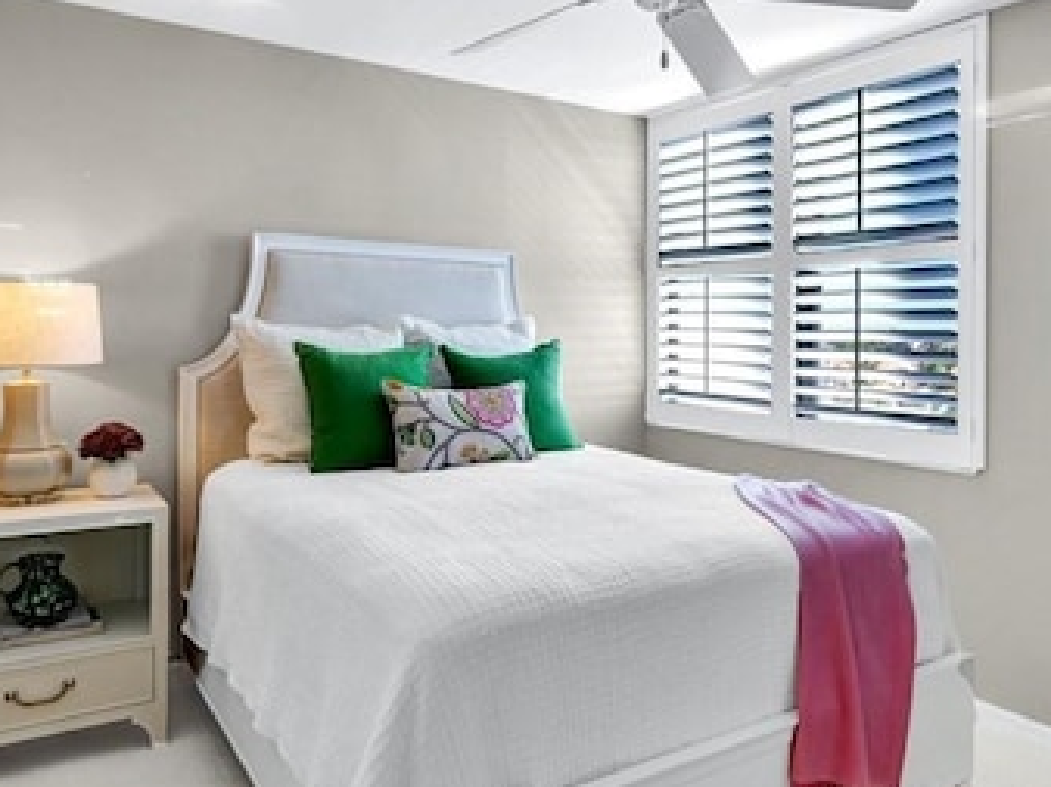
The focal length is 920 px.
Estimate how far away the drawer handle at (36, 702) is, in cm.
265.1
